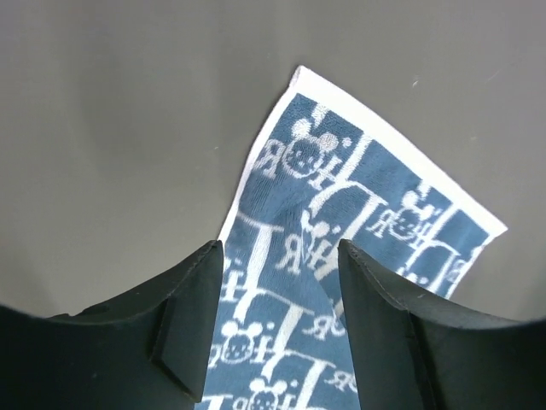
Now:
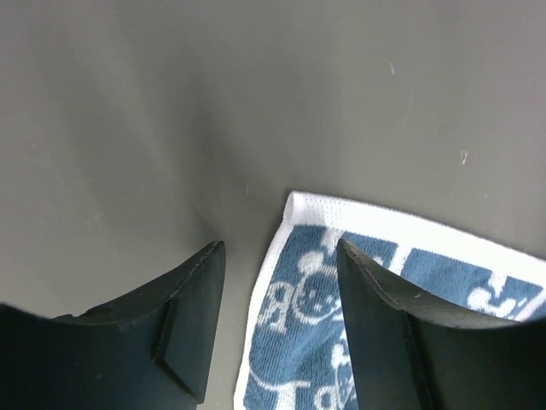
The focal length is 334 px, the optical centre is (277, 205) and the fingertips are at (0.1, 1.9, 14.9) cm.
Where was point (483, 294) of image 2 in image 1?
[413, 196]
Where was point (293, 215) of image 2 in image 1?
[297, 83]
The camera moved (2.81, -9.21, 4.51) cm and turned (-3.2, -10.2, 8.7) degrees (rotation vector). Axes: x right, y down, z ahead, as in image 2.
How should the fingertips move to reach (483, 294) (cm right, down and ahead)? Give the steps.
Same point in image 1: (413, 196)
Lens distortion: small
Corrected for the turn = (413, 196) rotated by (3.2, 10.2, -8.7) degrees = (484, 148)
Disparity in y = 148 − 294 = -146 px
Pixels from centre = 148 − 205 = -57 px
Depth = (focal length × move down − pixels from centre × move ahead) / disparity = (334 × (-9.21) − (-57) × 4.51) / (-146) = (-3076.14 − (-257.07)) / (-146) = -2819.07 / (-146) = 19.3 cm
Right of the camera ≈ 12.1 cm
Down from the camera ≈ 5.2 cm
Offset = (right, down, depth) − fingertips = (12.1, 5.2, 19.3) − (0.1, 1.9, 14.9) = (12.0, 3.3, 4.4) cm
Is that point where the fingertips would close? no
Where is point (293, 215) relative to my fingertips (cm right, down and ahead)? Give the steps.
Same point in image 1: (297, 83)
Lens distortion: small
Corrected for the turn = (297, 83) rotated by (3.2, 10.2, -8.7) degrees = (338, 52)
Disparity in y = 52 − 215 = -163 px
Pixels from centre = 52 − 205 = -153 px
Depth = (focal length × move down − pixels from centre × move ahead) / disparity = (334 × (-9.21) − (-153) × 4.51) / (-163) = (-3076.14 − (-690.03)) / (-163) = -2386.11 / (-163) = 14.6 cm
Right of the camera = (x − centre x) × depth / focal length = (293 − 277) × 14.6 / 334 = 0.7 cm
Down from the camera = (y − centre y) × depth / focal length = (215 − 205) × 14.6 / 334 = 0.4 cm
Offset = (right, down, depth) − fingertips = (0.7, 0.4, 14.6) − (0.1, 1.9, 14.9) = (0.6, -1.5, -0.3) cm
Is that point where the fingertips would close? maybe
